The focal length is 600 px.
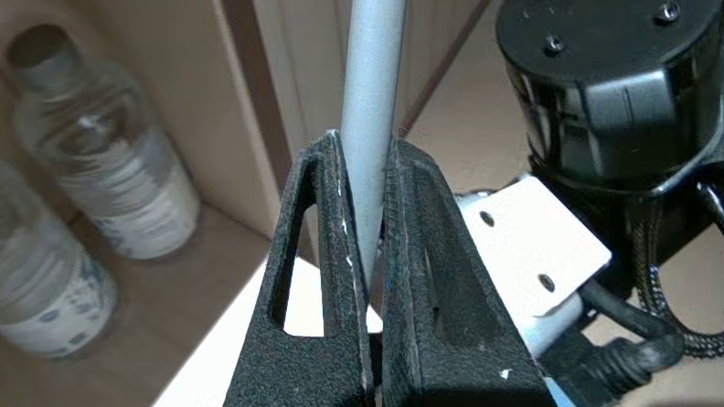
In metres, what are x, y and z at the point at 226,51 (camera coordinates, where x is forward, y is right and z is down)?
(0.264, -0.062, -0.069)

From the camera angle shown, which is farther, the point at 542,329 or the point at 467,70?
the point at 467,70

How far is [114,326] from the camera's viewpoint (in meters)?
0.395

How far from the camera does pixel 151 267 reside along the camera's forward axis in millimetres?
417

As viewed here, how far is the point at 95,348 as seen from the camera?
38.7 centimetres

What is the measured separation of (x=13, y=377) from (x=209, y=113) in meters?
0.227

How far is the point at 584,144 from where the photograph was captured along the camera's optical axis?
172 mm

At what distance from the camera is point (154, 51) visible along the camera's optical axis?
298 millimetres

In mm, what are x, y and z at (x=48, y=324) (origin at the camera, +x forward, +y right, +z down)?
(326, -178, 69)

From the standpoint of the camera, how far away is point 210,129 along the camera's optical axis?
33.7 centimetres

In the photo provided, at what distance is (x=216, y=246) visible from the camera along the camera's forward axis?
42.5 centimetres

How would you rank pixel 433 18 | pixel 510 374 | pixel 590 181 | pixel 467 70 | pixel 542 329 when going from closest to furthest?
pixel 510 374 → pixel 542 329 → pixel 590 181 → pixel 433 18 → pixel 467 70

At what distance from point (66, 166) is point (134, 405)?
158 millimetres

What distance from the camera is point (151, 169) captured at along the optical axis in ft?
1.126

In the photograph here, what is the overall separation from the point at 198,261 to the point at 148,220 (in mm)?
65

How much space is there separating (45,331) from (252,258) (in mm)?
141

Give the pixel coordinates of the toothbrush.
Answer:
[377, 23]

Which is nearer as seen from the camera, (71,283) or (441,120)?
(71,283)
